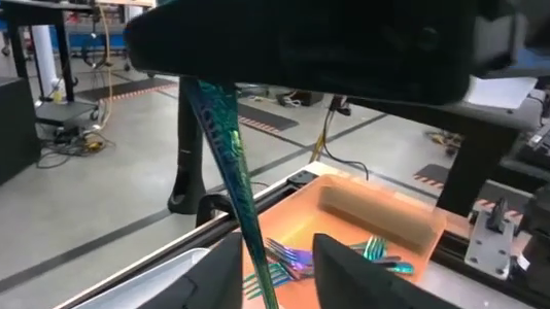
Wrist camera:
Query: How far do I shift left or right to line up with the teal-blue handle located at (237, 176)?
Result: left by 0.5 in
